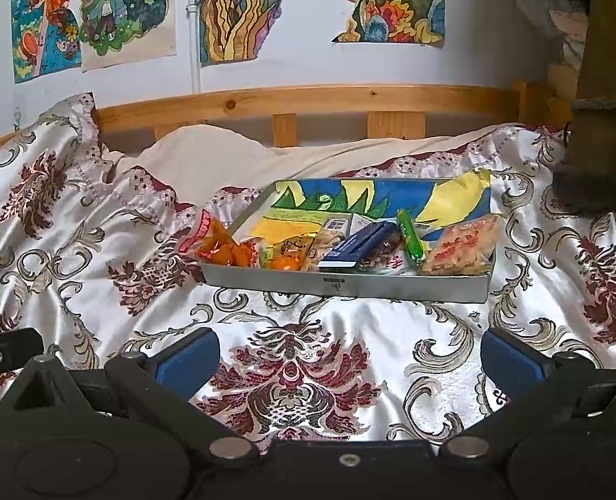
Is the point at [220, 10] nearer the camera than the point at [566, 107] is? Reply YES or NO. -> NO.
From the point at [251, 328], how far is the point at [495, 349]? -> 323 mm.
depth from camera for the point at [251, 328] -> 410 mm.
Report the point-to-point distance between the point at [220, 10] and the point at [300, 420]. -> 789 mm.
How far back from the lens is the point at [495, 349]? -> 111 mm.
depth check: the point at [435, 103] vs the point at [300, 420], which is farther -> The point at [435, 103].
The point at [566, 107] to the point at [501, 0], how far? -> 289 mm.
What's the camera's distance to the point at [501, 0]? -> 677 mm.
